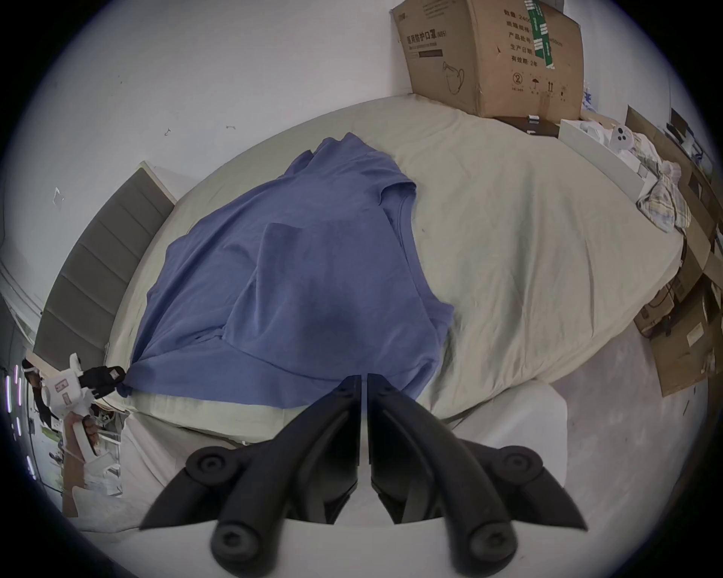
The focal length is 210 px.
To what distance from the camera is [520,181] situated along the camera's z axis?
0.244 m

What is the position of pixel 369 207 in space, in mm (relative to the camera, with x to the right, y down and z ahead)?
(11, -107, 267)

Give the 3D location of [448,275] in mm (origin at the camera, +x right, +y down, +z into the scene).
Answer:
(85, -14, 199)

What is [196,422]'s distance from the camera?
17.9 centimetres

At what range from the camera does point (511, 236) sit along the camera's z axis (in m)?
0.201

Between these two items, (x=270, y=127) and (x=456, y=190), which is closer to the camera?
(x=456, y=190)

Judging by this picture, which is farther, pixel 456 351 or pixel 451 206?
pixel 451 206

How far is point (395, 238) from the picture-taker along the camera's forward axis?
9.06 inches

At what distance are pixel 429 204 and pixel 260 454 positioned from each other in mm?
291

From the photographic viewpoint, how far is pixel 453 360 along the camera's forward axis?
159 millimetres

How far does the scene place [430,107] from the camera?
20.51 inches

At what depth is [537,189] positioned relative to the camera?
228mm

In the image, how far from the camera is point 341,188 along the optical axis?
12.02 inches

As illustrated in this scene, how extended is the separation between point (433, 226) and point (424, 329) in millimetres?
131

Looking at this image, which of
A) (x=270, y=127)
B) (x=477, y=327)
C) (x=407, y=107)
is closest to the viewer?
(x=477, y=327)

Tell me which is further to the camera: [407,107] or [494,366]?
[407,107]

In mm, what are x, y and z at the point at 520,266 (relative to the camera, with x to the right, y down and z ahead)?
(164, -23, 180)

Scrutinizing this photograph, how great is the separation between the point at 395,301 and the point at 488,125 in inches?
21.91

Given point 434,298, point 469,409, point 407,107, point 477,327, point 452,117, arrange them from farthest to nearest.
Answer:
1. point 407,107
2. point 452,117
3. point 434,298
4. point 477,327
5. point 469,409

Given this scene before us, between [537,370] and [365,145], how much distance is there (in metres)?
0.463

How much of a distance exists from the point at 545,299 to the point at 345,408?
204mm

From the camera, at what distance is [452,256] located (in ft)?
0.683

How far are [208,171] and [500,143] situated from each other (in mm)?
1341
